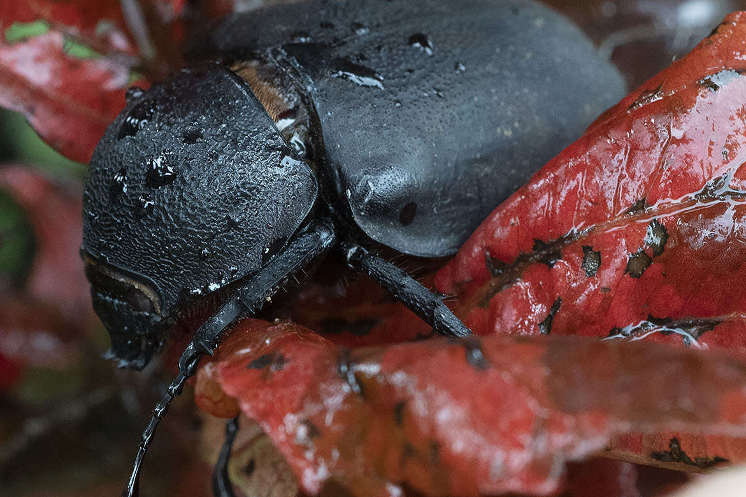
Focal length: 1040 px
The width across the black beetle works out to 27 millimeters.
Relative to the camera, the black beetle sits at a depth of 75 millimeters.
